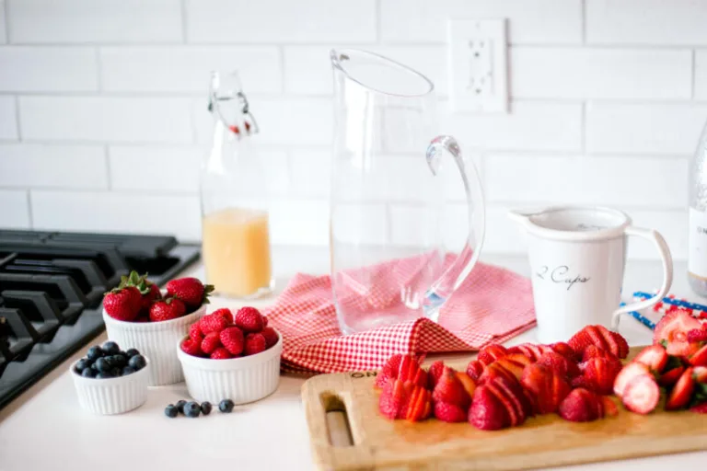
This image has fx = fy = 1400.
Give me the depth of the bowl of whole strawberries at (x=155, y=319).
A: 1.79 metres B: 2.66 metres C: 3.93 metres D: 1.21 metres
D: 1.21 metres
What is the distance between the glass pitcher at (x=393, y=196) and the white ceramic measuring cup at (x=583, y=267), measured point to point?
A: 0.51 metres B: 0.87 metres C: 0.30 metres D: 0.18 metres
D: 0.18 metres
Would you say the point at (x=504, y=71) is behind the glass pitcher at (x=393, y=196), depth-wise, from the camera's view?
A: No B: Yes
B: Yes
